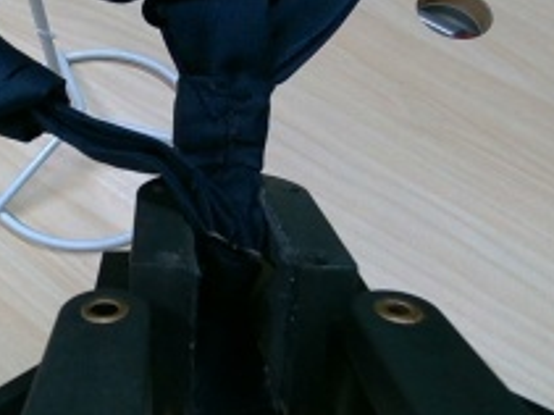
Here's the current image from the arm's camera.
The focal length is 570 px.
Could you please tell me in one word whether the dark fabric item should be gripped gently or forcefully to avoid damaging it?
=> Gently
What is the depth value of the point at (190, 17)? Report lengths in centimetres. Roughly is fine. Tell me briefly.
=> It's roughly 9 centimeters from the lens.
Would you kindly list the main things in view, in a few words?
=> Dark fabric, white cable, gripper, wooden surface
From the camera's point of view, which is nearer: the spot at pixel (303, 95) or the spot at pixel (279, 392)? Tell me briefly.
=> The spot at pixel (279, 392) is in front.
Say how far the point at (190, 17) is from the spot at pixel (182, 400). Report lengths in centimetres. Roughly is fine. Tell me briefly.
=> I'd say 6 centimeters.
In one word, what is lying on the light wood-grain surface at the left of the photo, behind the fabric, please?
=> Cable
